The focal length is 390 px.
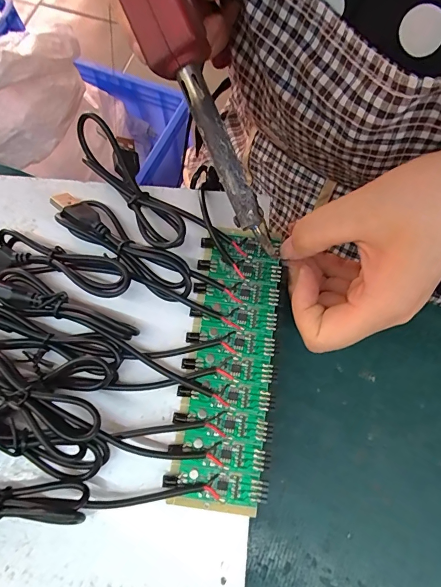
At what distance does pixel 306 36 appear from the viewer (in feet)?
0.69

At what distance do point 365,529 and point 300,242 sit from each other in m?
0.15

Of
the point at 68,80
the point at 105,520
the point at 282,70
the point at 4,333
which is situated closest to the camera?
the point at 105,520

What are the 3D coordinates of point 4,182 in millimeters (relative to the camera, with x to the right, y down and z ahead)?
(-130, -67, 237)

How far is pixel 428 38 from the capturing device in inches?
6.78

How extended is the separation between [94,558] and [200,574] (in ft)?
0.16

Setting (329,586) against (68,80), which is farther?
(68,80)

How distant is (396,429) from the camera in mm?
221

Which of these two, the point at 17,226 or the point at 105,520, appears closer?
the point at 105,520

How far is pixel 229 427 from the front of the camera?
0.626 feet

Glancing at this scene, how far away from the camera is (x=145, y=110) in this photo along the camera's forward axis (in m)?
1.00

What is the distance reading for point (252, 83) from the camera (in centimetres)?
26.3

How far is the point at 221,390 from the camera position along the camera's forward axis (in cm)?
19.7

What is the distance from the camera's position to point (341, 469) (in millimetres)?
215

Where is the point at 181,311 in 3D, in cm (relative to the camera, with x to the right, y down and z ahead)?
(-2.1, 0.9, 20.8)

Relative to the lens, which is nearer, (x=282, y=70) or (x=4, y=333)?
(x=4, y=333)

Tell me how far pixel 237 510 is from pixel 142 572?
4.9 centimetres

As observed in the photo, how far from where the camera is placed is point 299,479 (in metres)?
0.21

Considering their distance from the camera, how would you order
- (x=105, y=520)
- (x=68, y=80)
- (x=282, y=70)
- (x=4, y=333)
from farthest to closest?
1. (x=68, y=80)
2. (x=282, y=70)
3. (x=4, y=333)
4. (x=105, y=520)

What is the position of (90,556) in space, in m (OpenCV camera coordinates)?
(-0.058, 0.118, 0.177)

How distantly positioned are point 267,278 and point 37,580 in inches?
6.95

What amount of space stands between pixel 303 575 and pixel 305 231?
0.573 ft

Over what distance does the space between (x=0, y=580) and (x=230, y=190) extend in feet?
0.68
